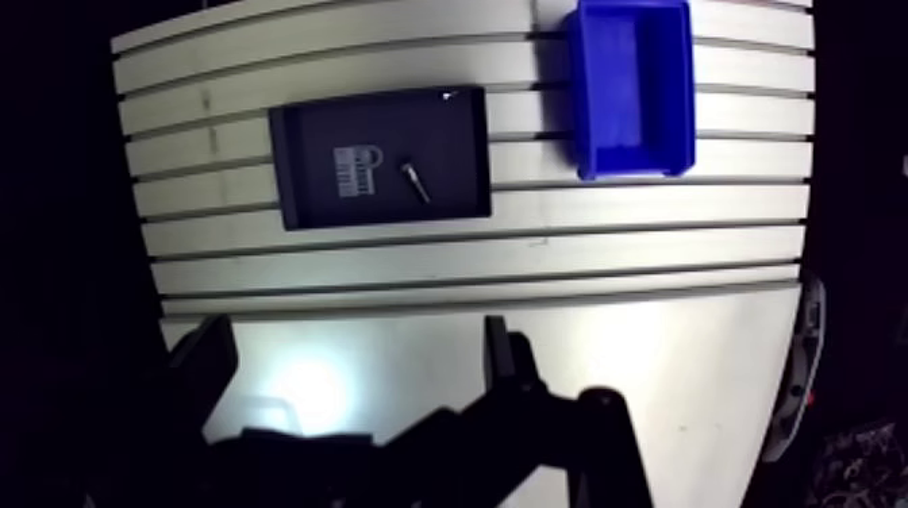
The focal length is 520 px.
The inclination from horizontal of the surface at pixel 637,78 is 1°.
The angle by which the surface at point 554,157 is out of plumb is 90°.
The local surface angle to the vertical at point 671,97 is 3°.
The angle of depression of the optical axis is 72°.
